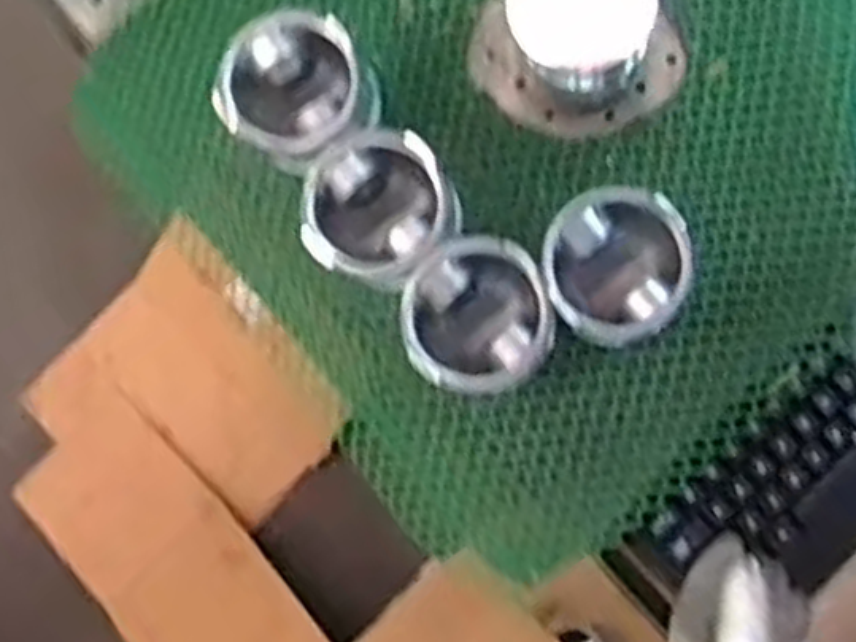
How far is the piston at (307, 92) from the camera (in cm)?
62.6
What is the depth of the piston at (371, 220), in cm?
60.8
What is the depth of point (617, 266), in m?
0.559
